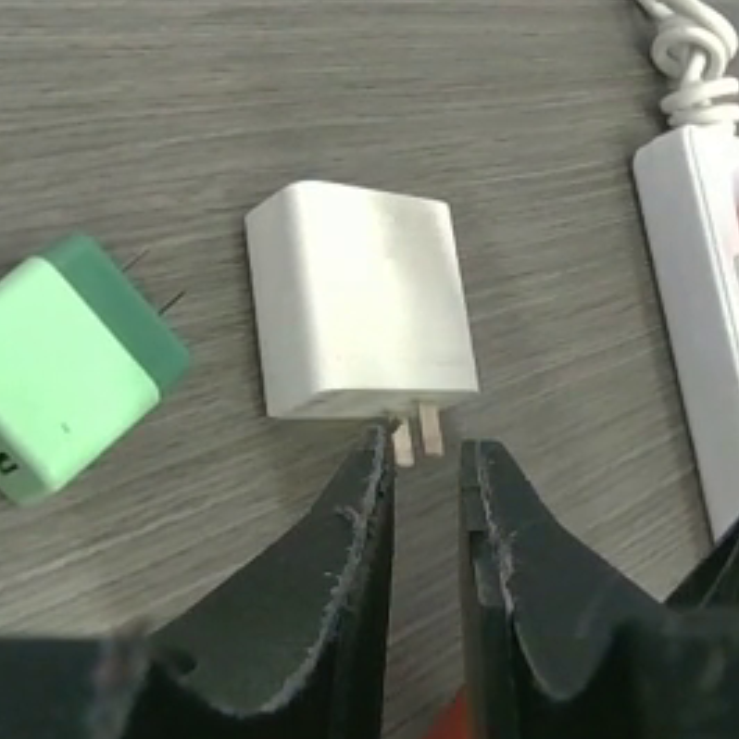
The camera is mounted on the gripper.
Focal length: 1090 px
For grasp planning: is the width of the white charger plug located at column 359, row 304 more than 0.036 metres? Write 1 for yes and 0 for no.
1
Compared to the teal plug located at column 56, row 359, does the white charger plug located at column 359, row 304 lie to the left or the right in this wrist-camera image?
right
